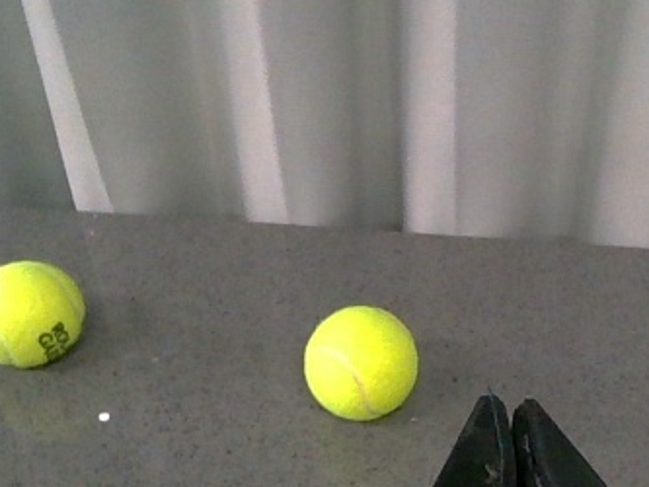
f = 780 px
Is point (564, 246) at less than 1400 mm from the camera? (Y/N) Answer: Y
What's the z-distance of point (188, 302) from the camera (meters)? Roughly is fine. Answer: approximately 0.59 m
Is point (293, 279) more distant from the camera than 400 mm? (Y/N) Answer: Y
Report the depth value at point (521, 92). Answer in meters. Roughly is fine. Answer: approximately 0.58 m
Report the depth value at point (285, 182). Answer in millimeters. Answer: approximately 656 mm
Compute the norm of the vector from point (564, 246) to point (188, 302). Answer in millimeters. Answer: approximately 305 mm
